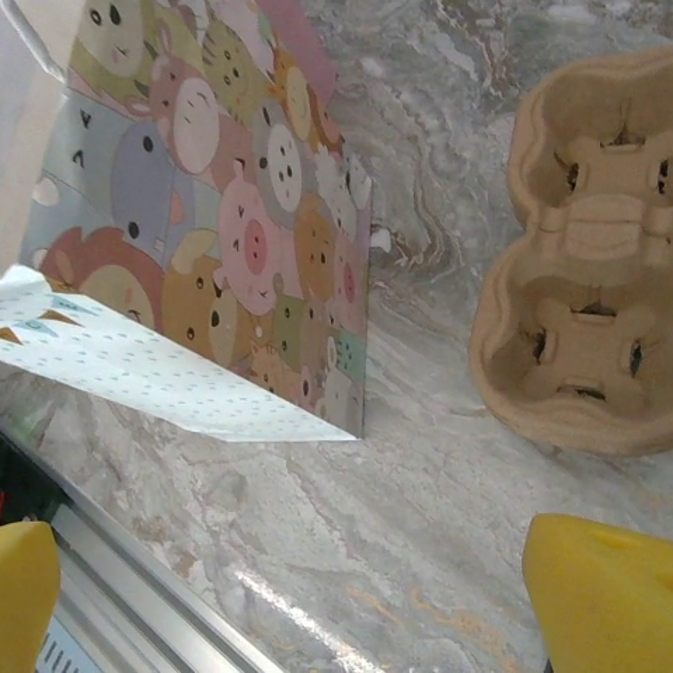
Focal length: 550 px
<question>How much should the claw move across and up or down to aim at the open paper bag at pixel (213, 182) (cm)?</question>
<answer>It needs 3 cm left and 3 cm up.</answer>
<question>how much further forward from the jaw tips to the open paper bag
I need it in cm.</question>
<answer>17 cm along the approach axis.</answer>
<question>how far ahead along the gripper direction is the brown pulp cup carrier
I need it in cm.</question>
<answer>Still 19 cm.</answer>
